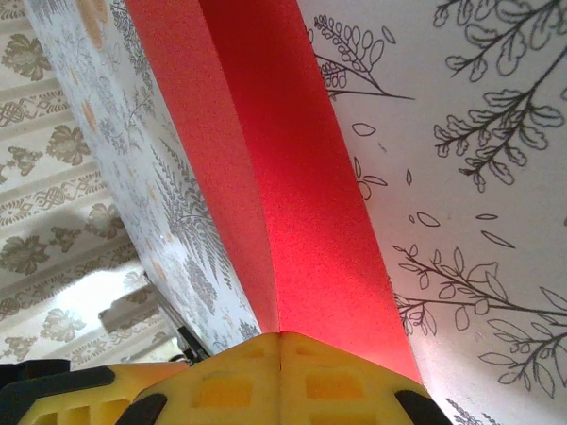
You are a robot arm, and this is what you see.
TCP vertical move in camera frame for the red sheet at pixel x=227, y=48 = up
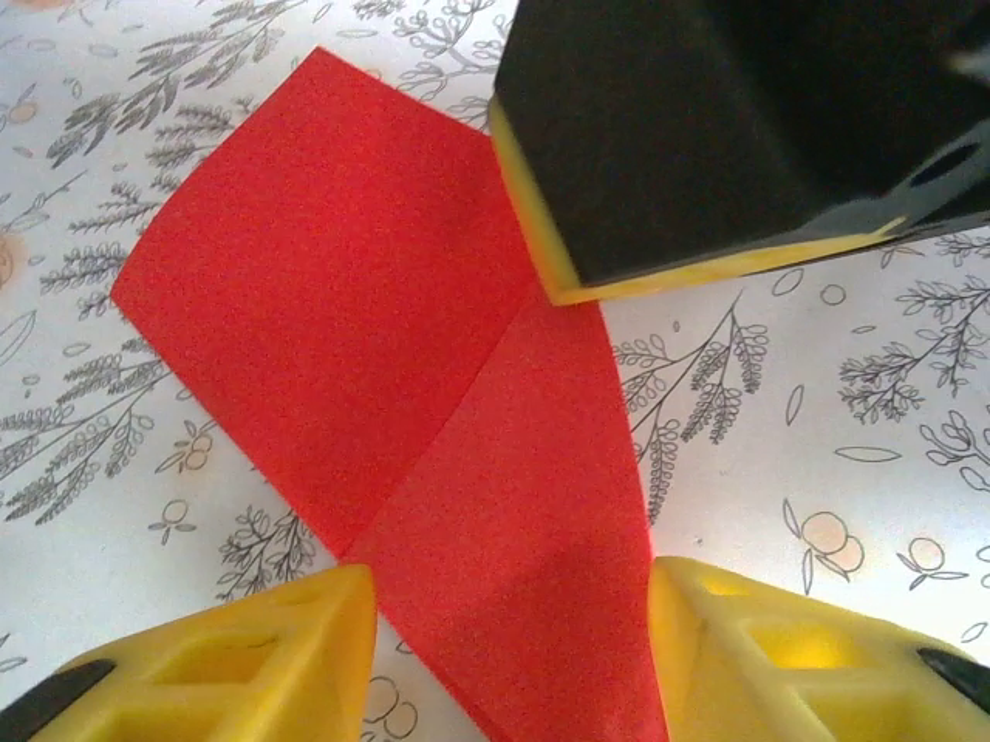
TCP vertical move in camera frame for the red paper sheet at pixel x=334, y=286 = up
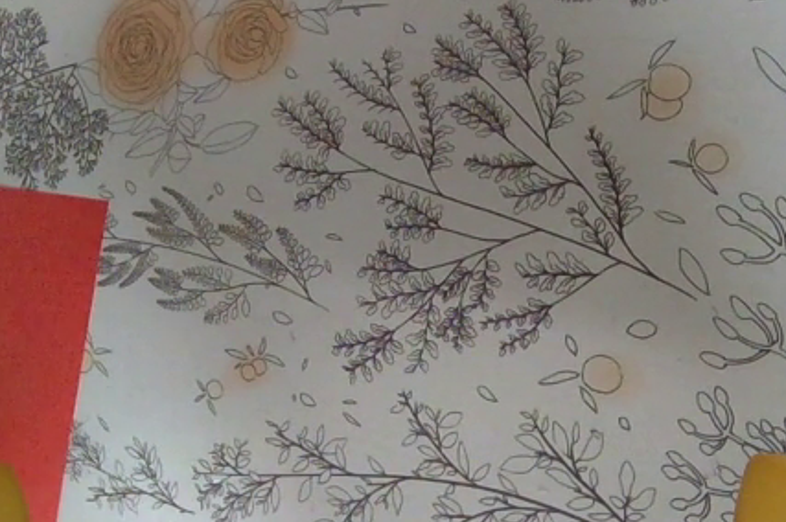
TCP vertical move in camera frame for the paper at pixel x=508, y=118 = up
